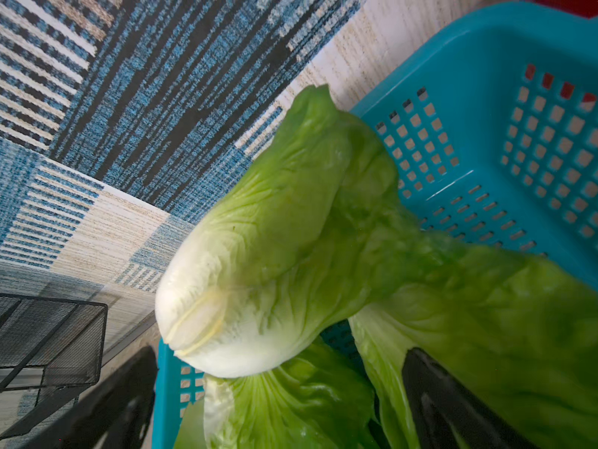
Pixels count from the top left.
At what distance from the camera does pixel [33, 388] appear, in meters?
0.587 meters
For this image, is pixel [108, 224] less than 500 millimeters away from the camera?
yep
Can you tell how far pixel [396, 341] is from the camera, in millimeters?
128 millimeters
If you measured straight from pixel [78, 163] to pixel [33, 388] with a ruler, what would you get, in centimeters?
68.9 centimeters
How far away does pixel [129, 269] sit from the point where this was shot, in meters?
0.419 meters
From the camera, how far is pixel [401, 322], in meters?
0.128 meters
